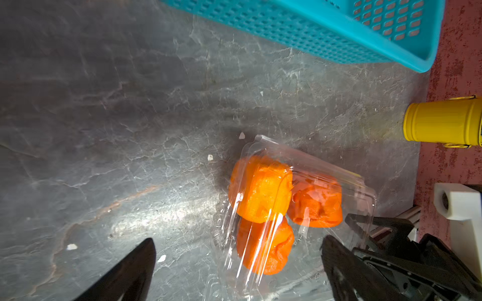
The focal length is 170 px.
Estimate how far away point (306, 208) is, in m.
0.229
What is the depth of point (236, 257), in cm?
23.1
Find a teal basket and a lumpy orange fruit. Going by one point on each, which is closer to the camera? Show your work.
Teal basket: at (347, 31), depth: about 13.6 cm
Lumpy orange fruit: at (263, 248), depth: about 18.3 cm
Compare the depths: 13.6 < 18.3
Answer: teal basket
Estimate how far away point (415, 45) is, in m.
0.218
